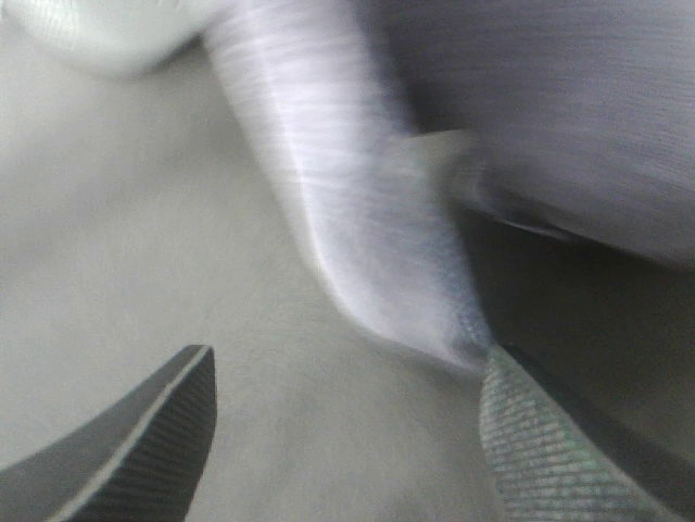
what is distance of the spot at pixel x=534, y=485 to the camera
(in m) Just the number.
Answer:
0.093
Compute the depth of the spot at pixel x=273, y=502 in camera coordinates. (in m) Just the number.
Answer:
0.178
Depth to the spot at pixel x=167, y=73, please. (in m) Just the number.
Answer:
0.293
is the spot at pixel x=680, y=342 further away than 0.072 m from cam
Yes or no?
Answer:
yes
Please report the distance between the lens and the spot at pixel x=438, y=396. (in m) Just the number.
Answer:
0.181
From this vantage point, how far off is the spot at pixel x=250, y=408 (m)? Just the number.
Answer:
0.195
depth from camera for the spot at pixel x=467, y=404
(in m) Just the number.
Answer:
0.178
